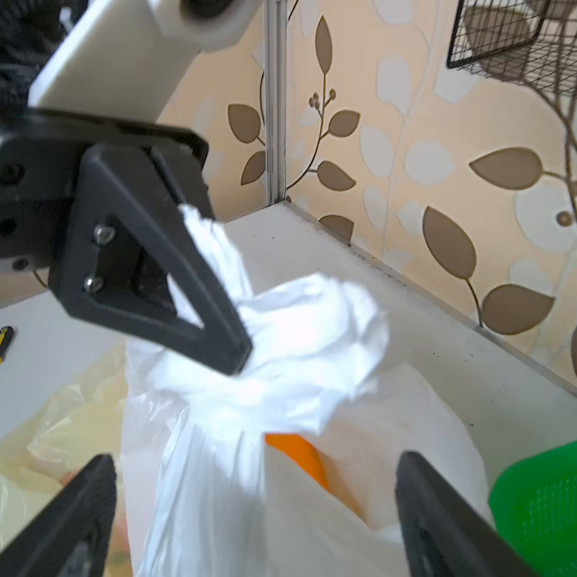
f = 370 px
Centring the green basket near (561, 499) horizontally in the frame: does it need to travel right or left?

Left

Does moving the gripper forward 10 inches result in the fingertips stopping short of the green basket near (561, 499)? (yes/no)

No

